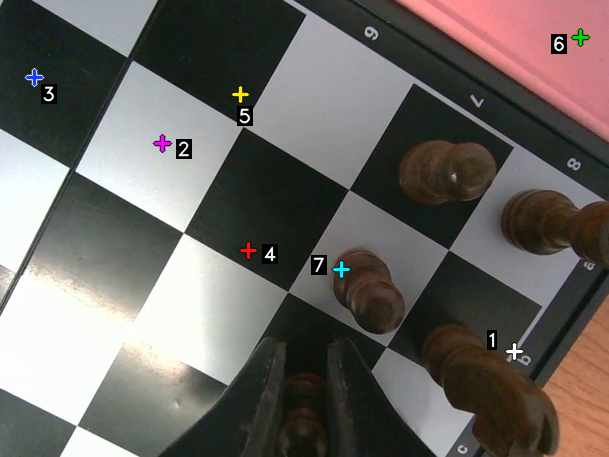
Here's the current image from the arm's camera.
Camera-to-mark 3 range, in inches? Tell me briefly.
Depth: 3.6 inches.

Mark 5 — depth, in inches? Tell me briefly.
Close to 3.7 inches.

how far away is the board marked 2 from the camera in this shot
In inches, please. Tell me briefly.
About 3.7 inches.

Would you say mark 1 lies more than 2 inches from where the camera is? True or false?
true

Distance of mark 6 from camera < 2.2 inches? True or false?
false

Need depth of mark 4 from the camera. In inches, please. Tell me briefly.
Roughly 3.9 inches.

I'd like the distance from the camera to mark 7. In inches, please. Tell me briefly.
3.7 inches or so.

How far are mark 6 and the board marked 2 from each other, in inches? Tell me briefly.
Just about 4.8 inches.

